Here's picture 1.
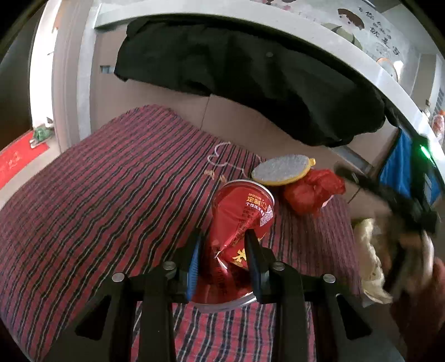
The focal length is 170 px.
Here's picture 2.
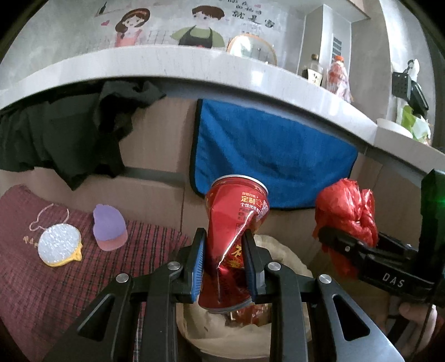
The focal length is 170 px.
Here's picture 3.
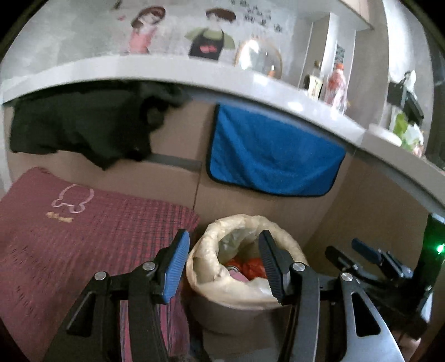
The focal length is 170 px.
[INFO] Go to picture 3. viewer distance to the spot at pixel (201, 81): 10 inches
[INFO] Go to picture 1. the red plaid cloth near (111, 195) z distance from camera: 7 inches
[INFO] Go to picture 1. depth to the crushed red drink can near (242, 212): 4 inches
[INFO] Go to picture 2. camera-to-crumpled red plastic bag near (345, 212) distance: 5 inches
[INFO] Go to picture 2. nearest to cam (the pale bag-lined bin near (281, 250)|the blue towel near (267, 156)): the blue towel
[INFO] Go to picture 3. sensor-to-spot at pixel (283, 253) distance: 4 inches
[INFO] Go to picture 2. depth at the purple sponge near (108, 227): 10 inches
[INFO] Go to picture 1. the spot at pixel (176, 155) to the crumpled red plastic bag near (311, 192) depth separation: 2 inches
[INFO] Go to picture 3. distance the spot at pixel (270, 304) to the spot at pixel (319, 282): 9 inches
